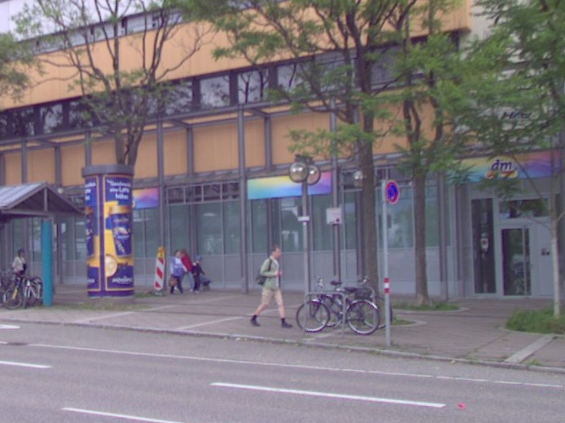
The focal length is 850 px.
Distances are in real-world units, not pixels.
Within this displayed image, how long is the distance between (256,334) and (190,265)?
13700 millimetres

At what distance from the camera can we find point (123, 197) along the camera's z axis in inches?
980

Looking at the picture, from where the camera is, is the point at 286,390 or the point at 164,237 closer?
the point at 286,390

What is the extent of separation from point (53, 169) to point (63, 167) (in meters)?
0.58

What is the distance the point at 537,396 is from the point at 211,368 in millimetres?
4699

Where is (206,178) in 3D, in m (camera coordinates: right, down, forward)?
(-2.94, -1.23, 32.65)

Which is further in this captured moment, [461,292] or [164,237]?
[164,237]

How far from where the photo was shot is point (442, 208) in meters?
27.3

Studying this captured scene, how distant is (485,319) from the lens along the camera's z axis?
21.9 m

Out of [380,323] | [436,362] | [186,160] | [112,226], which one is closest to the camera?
[436,362]

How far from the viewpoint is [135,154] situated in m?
28.6

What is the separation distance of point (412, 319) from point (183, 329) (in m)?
5.96

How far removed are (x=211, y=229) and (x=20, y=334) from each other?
15.0 meters

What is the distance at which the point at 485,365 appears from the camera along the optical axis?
14304 millimetres

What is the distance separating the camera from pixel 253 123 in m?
32.8

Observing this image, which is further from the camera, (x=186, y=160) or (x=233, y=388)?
(x=186, y=160)

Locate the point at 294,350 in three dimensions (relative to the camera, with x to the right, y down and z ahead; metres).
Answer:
(0.18, 2.55, 16.31)

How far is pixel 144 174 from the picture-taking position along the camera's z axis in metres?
34.6

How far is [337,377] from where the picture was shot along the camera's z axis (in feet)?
42.0

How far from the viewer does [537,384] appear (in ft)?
41.1

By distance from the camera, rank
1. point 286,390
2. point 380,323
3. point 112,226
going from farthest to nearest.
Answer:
point 112,226 → point 380,323 → point 286,390

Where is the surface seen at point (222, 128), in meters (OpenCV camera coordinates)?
(-2.37, -3.15, 33.24)

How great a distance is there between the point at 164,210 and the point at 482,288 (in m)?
11.5
